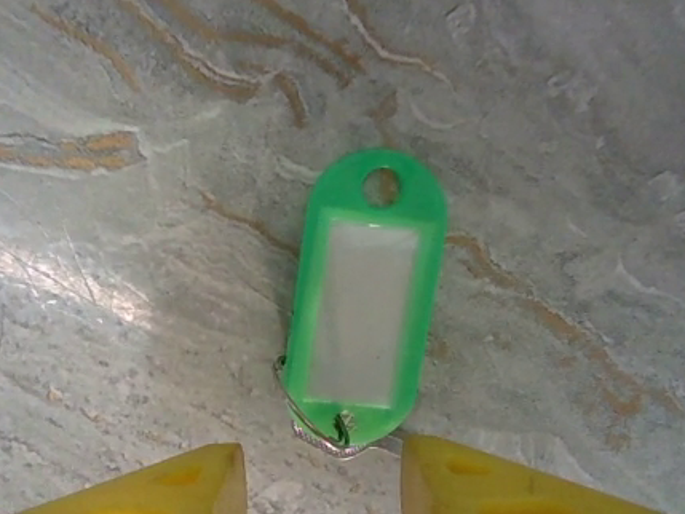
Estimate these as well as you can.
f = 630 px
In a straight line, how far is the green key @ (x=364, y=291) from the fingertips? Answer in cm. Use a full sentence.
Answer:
The Euclidean distance from the gripper fingertips to the green key @ (x=364, y=291) is 2.8 centimeters.
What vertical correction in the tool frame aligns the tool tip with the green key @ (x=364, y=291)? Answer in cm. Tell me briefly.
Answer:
The gripper should go 2.1 centimeters up.
